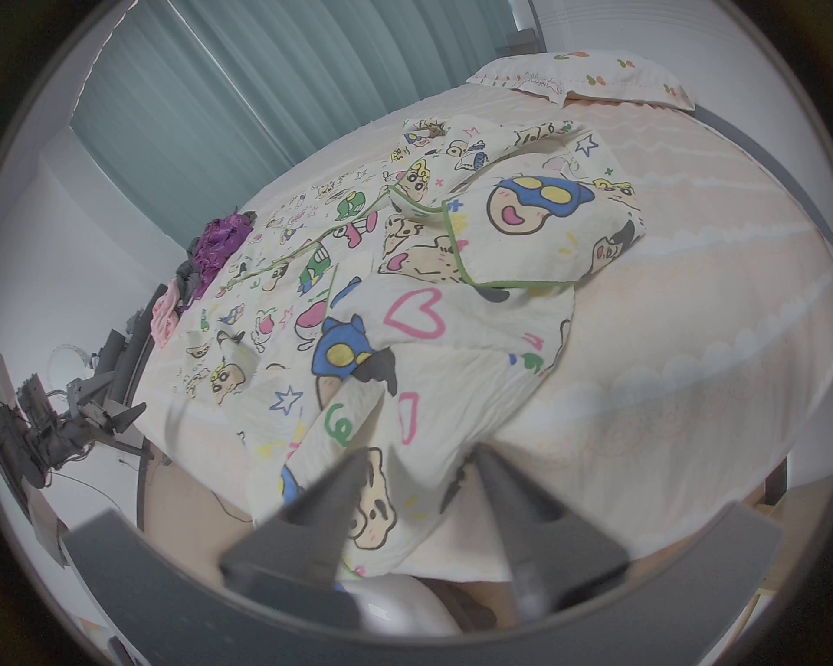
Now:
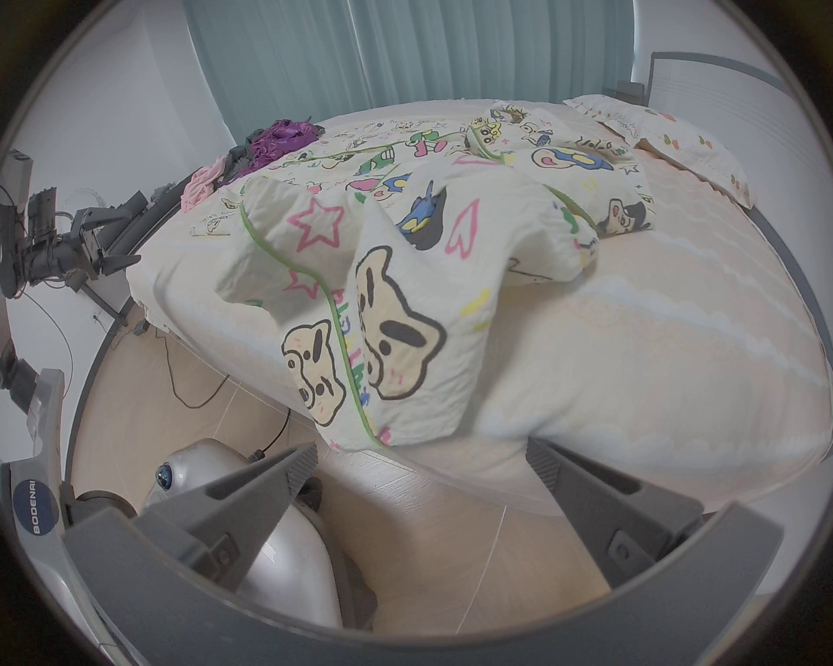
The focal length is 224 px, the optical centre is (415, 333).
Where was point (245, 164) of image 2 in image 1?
[196, 279]
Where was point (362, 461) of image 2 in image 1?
hidden
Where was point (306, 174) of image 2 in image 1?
[253, 299]
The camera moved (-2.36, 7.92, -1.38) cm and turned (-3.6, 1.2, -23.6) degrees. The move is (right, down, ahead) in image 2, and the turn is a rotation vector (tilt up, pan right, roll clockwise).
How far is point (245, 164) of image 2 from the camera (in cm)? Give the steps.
Same point in image 1: (196, 279)
Lens distortion: too large to triangulate
Depth by eye ≈ 53.0 cm
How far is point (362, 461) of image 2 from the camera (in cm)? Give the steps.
Same point in image 1: hidden, so can't triangulate
Depth by eye ≈ 45.4 cm
